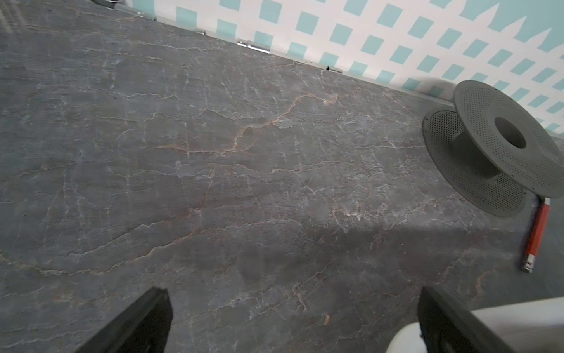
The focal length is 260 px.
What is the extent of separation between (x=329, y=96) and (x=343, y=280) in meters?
0.246

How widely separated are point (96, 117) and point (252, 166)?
16.2 centimetres

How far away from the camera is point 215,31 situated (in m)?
0.403

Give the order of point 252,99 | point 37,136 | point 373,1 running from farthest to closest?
1. point 373,1
2. point 252,99
3. point 37,136

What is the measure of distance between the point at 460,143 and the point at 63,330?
51.5cm

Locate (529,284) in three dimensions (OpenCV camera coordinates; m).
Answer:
(0.319, 0.128, 0.333)

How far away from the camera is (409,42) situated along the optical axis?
0.426m

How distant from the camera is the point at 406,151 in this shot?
382 mm

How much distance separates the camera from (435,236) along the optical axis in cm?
32.3

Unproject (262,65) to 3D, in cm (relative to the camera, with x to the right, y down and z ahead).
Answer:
(-2.8, -15.4, 37.4)

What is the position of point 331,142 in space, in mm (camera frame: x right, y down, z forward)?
(67, -43, 344)

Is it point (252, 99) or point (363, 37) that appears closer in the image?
point (252, 99)

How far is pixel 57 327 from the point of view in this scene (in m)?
0.189

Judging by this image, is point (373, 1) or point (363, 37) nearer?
point (373, 1)

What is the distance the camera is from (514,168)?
1.071ft

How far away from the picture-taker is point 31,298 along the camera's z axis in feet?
0.629

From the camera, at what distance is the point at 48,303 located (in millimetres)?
193

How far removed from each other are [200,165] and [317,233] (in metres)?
0.138

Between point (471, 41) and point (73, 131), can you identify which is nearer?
point (73, 131)

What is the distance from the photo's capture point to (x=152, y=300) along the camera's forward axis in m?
0.094

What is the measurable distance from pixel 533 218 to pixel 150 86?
57.8 centimetres

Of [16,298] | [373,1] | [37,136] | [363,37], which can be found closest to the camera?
[16,298]

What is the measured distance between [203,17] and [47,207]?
12.22 inches
